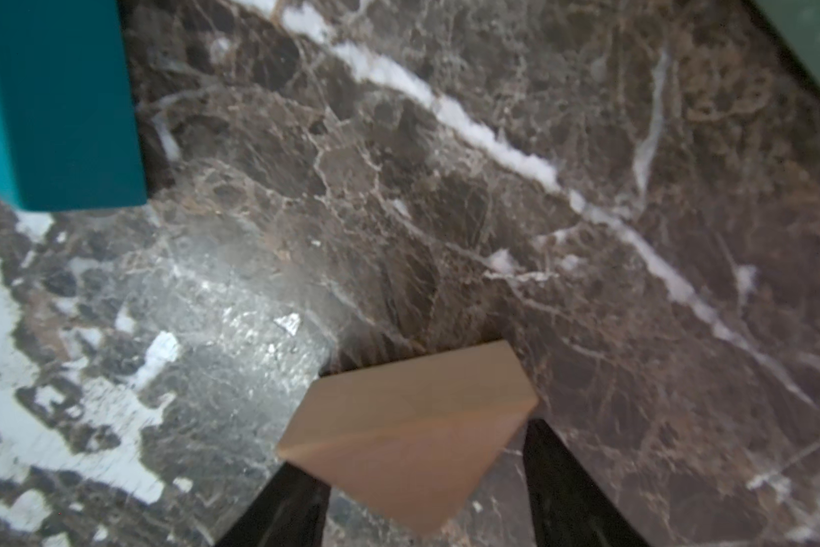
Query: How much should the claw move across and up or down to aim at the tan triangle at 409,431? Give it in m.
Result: 0.005 m to the left, then 0.021 m up
